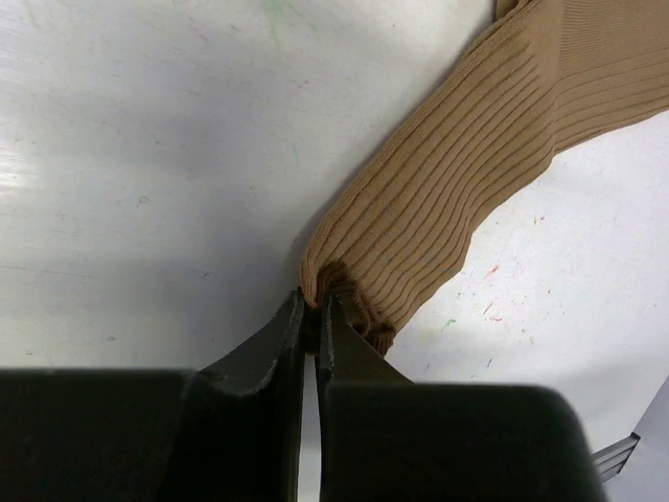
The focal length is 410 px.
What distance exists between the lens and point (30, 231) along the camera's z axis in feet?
0.360

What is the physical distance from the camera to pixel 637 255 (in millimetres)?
327

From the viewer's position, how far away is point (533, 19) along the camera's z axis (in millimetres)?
161

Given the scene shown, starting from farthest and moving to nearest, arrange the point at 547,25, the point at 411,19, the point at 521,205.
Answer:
the point at 521,205, the point at 547,25, the point at 411,19

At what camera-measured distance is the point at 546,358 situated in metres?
0.320

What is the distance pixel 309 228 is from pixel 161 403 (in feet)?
0.402

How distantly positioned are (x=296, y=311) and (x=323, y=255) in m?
0.038

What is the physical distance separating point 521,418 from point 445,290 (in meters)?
0.189

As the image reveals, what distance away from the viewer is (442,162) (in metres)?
0.168

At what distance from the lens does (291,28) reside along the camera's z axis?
12.2 cm

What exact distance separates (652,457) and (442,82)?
0.732 m

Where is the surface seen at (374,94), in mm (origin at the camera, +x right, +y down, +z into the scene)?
(15, -57, 145)

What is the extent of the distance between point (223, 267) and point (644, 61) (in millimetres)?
237

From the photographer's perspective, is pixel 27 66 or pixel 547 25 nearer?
pixel 27 66

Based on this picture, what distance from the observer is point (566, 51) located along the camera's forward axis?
0.185m

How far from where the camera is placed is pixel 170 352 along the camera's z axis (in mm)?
147

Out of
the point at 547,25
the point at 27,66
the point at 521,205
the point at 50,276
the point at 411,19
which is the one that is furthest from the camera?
the point at 521,205

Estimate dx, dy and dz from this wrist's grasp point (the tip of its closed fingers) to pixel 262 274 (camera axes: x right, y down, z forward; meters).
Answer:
(-0.020, -0.010, 0.004)

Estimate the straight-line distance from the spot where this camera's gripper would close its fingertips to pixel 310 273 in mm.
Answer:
11

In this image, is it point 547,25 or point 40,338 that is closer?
point 40,338

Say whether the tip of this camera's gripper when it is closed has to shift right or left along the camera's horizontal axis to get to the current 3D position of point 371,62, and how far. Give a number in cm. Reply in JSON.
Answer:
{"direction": "right", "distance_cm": 1.9}

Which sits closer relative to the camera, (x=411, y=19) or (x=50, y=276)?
(x=50, y=276)

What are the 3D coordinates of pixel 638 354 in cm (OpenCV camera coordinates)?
(33.3, 10.9, 44.1)

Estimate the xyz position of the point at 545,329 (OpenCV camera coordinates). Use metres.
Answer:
(0.156, 0.056, 0.298)

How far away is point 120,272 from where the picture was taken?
0.126 metres

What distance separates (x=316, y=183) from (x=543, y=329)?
231mm

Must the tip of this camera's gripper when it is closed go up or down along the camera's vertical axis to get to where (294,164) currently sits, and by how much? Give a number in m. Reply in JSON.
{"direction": "up", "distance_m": 0.048}
